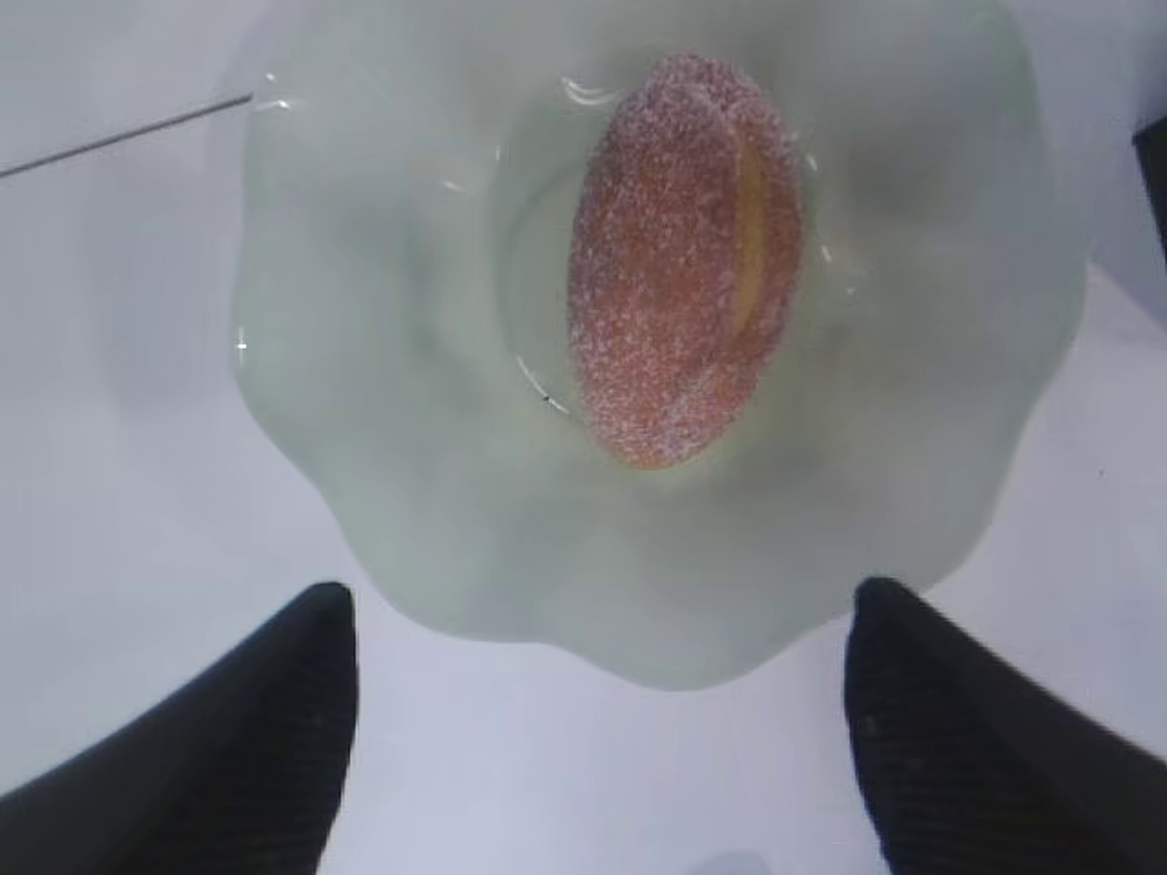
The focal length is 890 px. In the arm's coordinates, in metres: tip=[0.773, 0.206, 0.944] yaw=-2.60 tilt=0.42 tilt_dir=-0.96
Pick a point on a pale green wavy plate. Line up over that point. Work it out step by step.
Pale green wavy plate: at (367, 420)
Going straight down, the gripper lands at: (610, 538)
Offset right in the image: about -0.067 m
Offset up in the image: about 0.034 m
Image right, in the arm's axes = (cos(yaw), sin(yaw)) = (cos(-2.60), sin(-2.60)) = (-0.857, -0.516)
Image up, in the arm's axes = (-sin(yaw), cos(yaw)) = (0.516, -0.857)
Move = offset right * image right + offset up * image up = -0.067 * (-0.857, -0.516) + 0.034 * (0.516, -0.857) = (0.075, 0.005) m
New position = tip + move = (0.773, 0.206) + (0.075, 0.005) = (0.848, 0.211) m
Distance to move = sqrt(0.075^2 + 0.005^2) = 0.075 m
Lined up before the move (within 0.02 m)? 0.075 >= 0.02, so no
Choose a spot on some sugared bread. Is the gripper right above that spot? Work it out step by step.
Sugared bread: at (686, 256)
Going straight down, the gripper lands at: (610, 538)
Offset right in the image: about 0.017 m
Offset up in the image: about 0.074 m
Image right, in the arm's axes = (cos(yaw), sin(yaw)) = (cos(-2.60), sin(-2.60)) = (-0.857, -0.516)
Image up, in the arm's axes = (-sin(yaw), cos(yaw)) = (0.516, -0.857)
Move = offset right * image right + offset up * image up = 0.017 * (-0.857, -0.516) + 0.074 * (0.516, -0.857) = (0.024, -0.072) m
New position = tip + move = (0.773, 0.206) + (0.024, -0.072) = (0.797, 0.134) m
Distance to move = sqrt(0.024^2 + (-0.072)^2) = 0.076 m
Lined up (within 0.02 m)? 0.076 >= 0.02, so no
